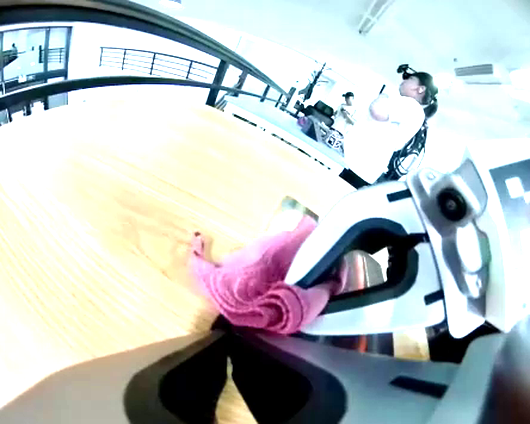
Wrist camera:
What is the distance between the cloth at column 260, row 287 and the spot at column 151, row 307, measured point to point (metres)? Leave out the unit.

0.071

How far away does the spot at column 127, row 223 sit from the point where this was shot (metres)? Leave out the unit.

0.115

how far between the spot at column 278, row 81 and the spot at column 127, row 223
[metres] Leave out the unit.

6.003

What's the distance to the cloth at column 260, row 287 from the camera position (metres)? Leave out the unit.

0.108

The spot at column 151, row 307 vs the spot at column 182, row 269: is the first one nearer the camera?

Yes.

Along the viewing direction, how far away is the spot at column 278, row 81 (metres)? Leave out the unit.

4.770

